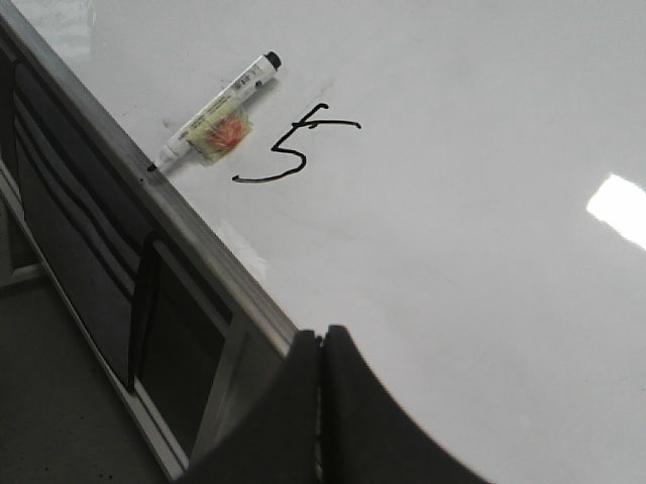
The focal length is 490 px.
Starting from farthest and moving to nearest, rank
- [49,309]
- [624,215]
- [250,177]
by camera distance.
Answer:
[49,309]
[250,177]
[624,215]

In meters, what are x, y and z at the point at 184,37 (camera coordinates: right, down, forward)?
(-0.130, -0.176, 0.453)

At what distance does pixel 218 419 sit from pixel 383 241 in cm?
30.7

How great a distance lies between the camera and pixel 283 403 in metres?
0.080

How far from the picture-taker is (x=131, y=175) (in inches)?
16.25

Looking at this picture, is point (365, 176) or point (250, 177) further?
point (250, 177)

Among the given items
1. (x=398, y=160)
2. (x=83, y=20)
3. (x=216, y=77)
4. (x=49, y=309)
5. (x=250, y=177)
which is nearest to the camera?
(x=398, y=160)

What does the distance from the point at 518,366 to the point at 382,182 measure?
0.470ft

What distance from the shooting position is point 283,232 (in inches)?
13.78

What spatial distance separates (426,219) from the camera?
318mm

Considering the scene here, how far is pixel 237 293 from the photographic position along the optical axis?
13.56 inches

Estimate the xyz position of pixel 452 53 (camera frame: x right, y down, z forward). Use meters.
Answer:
(0.090, -0.127, 0.355)

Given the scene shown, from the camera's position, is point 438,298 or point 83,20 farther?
point 83,20

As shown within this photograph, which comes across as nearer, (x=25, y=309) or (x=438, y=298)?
(x=438, y=298)

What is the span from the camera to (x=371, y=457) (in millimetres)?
66

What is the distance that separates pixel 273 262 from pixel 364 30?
196 millimetres

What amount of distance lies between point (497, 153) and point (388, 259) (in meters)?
0.097

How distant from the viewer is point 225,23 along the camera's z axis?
44.3 cm

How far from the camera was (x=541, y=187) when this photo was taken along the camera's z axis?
0.989ft

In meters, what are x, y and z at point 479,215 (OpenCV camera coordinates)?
(0.095, -0.010, 0.308)

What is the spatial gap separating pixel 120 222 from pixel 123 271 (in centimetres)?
6.7

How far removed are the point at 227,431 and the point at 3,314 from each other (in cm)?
96.5

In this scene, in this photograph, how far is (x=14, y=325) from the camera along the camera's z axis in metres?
1.170
